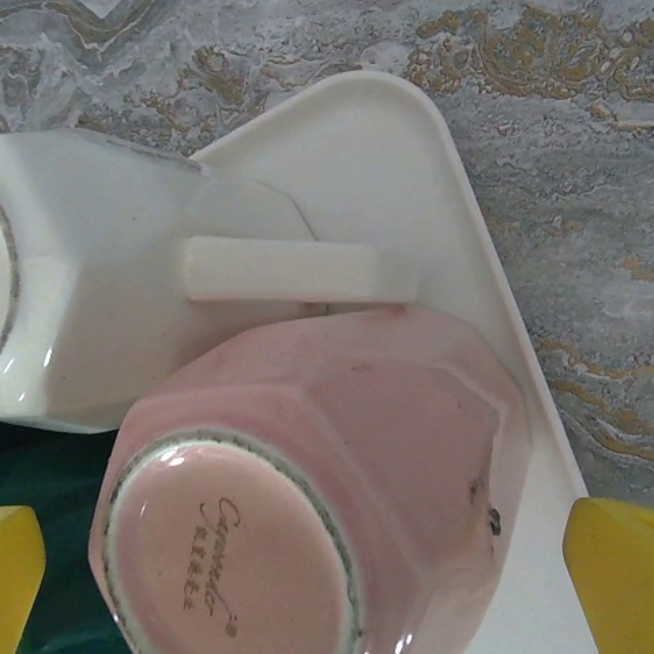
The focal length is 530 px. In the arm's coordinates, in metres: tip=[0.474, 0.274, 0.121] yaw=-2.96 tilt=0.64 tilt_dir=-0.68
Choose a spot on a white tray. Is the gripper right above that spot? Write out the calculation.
White tray: at (359, 146)
Spot straight below the gripper: (304, 529)
Offset right in the picture: about -0.019 m, ignoring height (the point only appears right of the landing spot because of the viewpoint)
Offset up in the picture: about 0.101 m
Picture right, in the arm's axes = (cos(yaw), sin(yaw)) = (cos(-2.96), sin(-2.96)) = (-0.984, -0.181)
Picture up, in the arm's axes = (-sin(yaw), cos(yaw)) = (0.181, -0.984)
Move = offset right * picture right + offset up * picture up = -0.019 * (-0.984, -0.181) + 0.101 * (0.181, -0.984) = (0.037, -0.096) m
New position = tip + move = (0.474, 0.274) + (0.037, -0.096) = (0.511, 0.178) m
Length of the move = sqrt(0.037^2 + (-0.096)^2) = 0.103 m
Lined up (within 0.02 m)? 0.103 >= 0.02, so no
